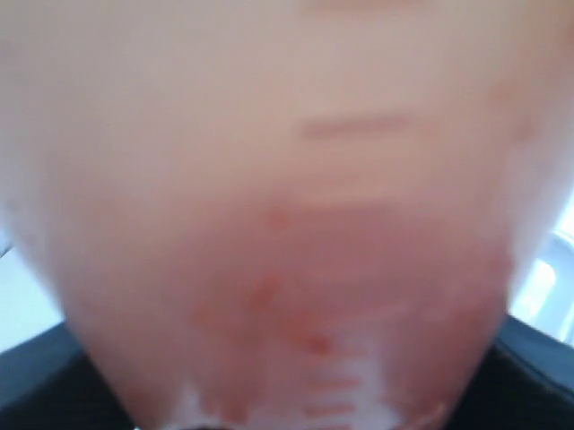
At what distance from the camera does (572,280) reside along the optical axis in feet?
0.843
